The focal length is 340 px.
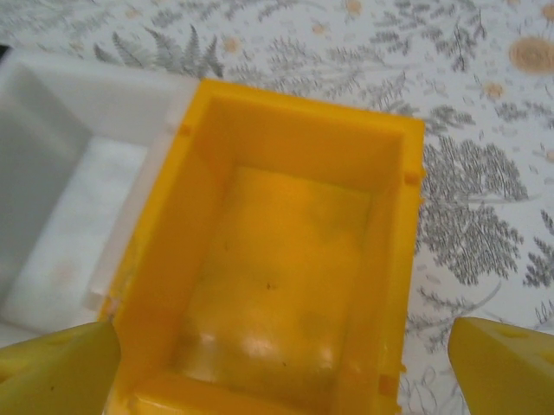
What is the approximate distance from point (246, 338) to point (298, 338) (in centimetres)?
3.2

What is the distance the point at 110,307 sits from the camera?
13.9cm

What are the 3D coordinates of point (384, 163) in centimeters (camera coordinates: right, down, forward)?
(6.0, -2.5, 19.4)

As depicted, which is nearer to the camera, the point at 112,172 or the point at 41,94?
the point at 41,94

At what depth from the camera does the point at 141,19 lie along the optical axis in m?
0.314

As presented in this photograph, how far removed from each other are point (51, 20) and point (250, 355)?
0.355 m

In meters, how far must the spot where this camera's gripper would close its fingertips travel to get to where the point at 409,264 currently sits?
0.074

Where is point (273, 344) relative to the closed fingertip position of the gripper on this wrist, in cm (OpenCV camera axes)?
(-0.5, 4.7, 11.0)

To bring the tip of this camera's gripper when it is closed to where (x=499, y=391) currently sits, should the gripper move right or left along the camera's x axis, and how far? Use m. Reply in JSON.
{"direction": "right", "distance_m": 0.048}

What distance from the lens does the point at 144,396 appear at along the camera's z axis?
0.158 meters

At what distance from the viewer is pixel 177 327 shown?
0.202 meters

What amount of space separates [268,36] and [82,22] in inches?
7.08

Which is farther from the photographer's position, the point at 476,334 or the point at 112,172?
the point at 112,172

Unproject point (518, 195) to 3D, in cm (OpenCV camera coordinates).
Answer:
(16.5, -0.8, 23.0)

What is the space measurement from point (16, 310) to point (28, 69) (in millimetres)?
154

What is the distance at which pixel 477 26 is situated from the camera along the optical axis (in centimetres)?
28.8

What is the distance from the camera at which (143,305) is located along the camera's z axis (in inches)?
6.18

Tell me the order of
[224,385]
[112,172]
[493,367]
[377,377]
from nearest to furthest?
[493,367] → [377,377] → [224,385] → [112,172]

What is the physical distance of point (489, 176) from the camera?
23.7cm

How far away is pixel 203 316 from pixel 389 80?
0.227 metres

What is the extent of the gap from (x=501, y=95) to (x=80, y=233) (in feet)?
1.088

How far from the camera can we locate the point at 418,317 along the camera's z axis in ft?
0.674

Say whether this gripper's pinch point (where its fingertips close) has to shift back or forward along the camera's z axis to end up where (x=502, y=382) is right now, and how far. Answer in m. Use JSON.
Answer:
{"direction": "back", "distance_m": 0.020}

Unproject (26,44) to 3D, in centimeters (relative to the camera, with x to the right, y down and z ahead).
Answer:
(-23.4, -15.1, 30.9)

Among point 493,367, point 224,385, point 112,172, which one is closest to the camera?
point 493,367

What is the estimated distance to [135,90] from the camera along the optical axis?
20.4 cm

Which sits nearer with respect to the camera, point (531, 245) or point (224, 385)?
point (224, 385)
